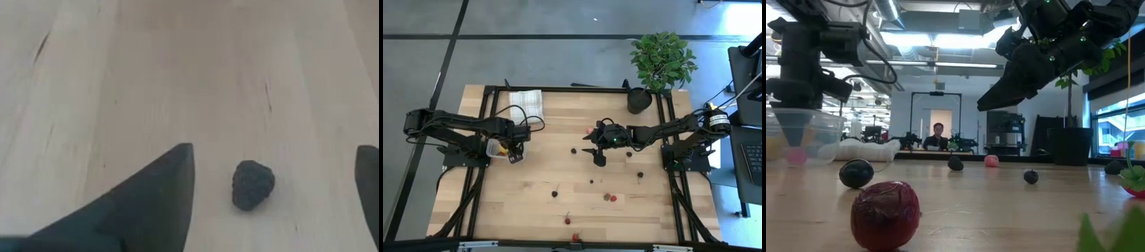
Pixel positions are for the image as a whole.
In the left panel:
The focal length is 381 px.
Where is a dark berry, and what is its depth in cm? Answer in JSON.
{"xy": [254, 185], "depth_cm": 20.8}
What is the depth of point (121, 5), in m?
0.311
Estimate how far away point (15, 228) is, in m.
0.203
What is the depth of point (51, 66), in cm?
27.1
